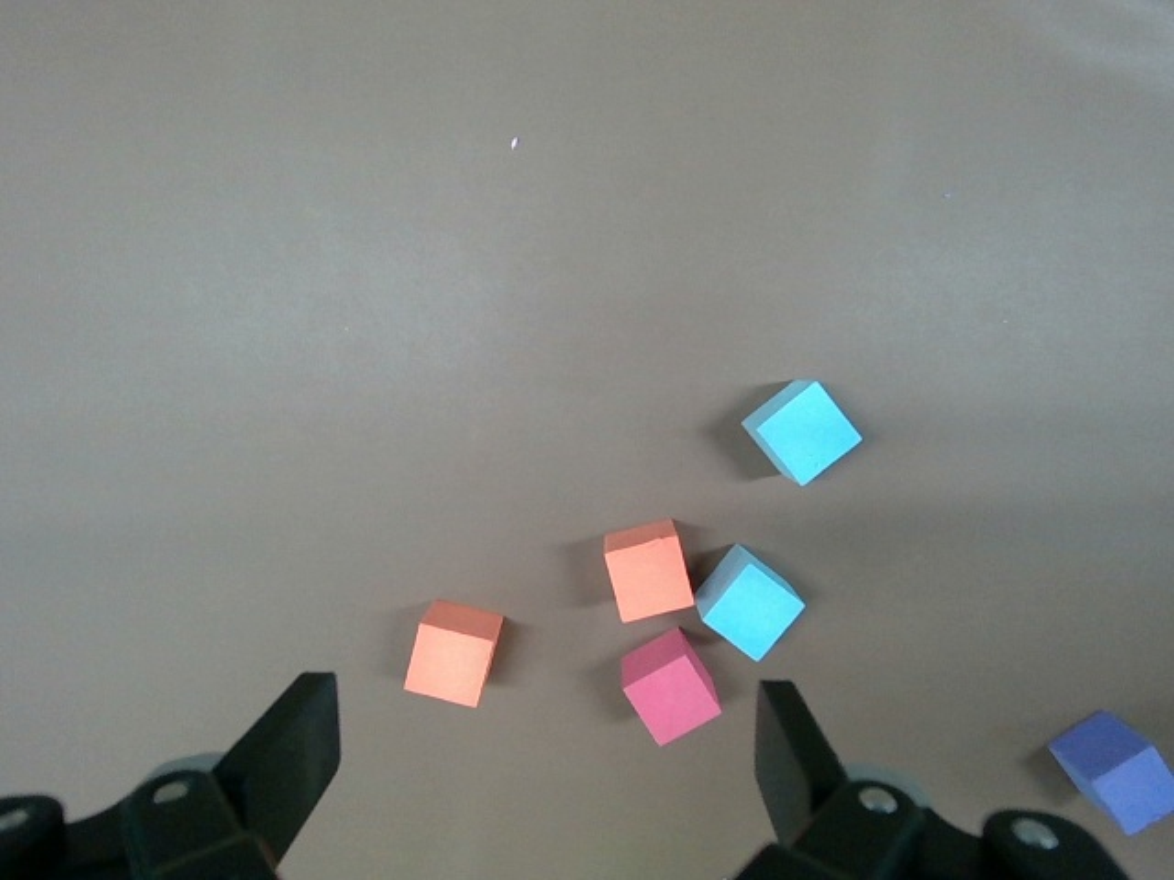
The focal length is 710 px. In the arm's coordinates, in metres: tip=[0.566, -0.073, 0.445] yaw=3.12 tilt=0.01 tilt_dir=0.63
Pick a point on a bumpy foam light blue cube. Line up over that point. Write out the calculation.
Bumpy foam light blue cube: at (800, 429)
Spot straight below the gripper: (586, 470)
Error right in the picture ≈ 0.166 m
Error up in the picture ≈ 0.035 m
Picture right, in the arm's axes = (cos(yaw), sin(yaw)) = (cos(3.12), sin(3.12)) = (-1.000, 0.022)
Picture up, in the arm's axes = (-sin(yaw), cos(yaw)) = (-0.022, -1.000)
Move = error right × picture right + error up × picture up = 0.166 × (-1.000, 0.022) + 0.035 × (-0.022, -1.000) = (-0.167, -0.031) m
Goal = tip + move = (0.566, -0.073) + (-0.167, -0.031) = (0.399, -0.104) m
Length of the move = √((-0.167)² + (-0.031)²) = 0.170 m
Lined up before moving (within 0.02 m)? 0.170 ≥ 0.02, so no
